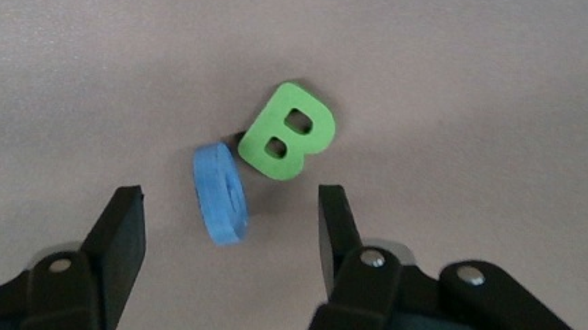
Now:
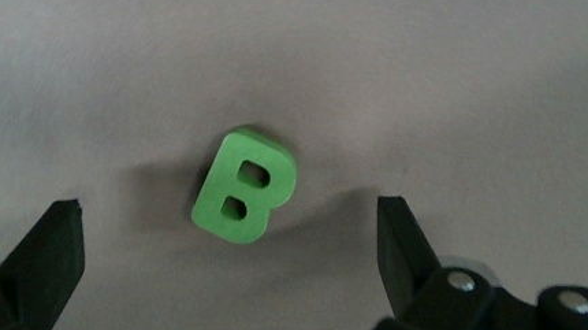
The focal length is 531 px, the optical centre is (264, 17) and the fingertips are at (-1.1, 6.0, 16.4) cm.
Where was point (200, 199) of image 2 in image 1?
[247, 136]
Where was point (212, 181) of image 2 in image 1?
[261, 121]
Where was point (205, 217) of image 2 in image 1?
[250, 151]
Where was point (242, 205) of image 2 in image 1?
[283, 147]
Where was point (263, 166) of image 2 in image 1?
[308, 115]
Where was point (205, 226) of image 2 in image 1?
[248, 160]
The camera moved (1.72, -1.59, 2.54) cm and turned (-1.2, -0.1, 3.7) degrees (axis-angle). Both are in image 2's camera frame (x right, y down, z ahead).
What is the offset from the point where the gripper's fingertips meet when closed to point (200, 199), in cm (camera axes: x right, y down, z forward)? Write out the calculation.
In image 1: (247, 136)
Lens distortion: small
With the camera's turn undone = (247, 136) rotated by (1.2, 0.1, -3.7) degrees = (255, 125)
Parallax in y = 125 - 199 = -74 px
Pixels from centre = 125 - 17 = 108 px
Depth = (focal length * move down - pixels from centre * move ahead) / parallax = (531 * (-1.59) - 108 * 2.54) / (-74) = (-844.29 - 274.32) / (-74) = -1118.61 / (-74) = 15.1 cm
Right of the camera = (x - centre x) * depth / focal length = (200 - 264) * 15.1 / 531 = -1.8 cm
Down from the camera = (y - centre y) * depth / focal length = (199 - 17) * 15.1 / 531 = 5.2 cm
From the fingertips = (right, down, depth) - fingertips = (-1.8, 5.2, 15.1) - (-1.1, 6.0, 16.4) = (-0.7, -0.8, -1.3) cm
If I closed now, would that point be between the fingertips? yes
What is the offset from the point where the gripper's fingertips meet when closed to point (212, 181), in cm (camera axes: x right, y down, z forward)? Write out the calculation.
In image 1: (261, 121)
Lens distortion: small
With the camera's turn undone = (261, 121) rotated by (1.2, 0.1, -3.7) degrees = (268, 109)
Parallax in y = 109 - 181 = -72 px
Pixels from centre = 109 - 17 = 92 px
Depth = (focal length * move down - pixels from centre * move ahead) / parallax = (531 * (-1.59) - 92 * 2.54) / (-72) = (-844.29 - 233.68) / (-72) = -1077.97 / (-72) = 15.0 cm
Right of the camera = (x - centre x) * depth / focal length = (212 - 264) * 15.0 / 531 = -1.5 cm
Down from the camera = (y - centre y) * depth / focal length = (181 - 17) * 15.0 / 531 = 4.6 cm
From the fingertips = (right, down, depth) - fingertips = (-1.5, 4.6, 15.0) - (-1.1, 6.0, 16.4) = (-0.4, -1.4, -1.4) cm
If I closed now, would that point be between the fingertips? maybe
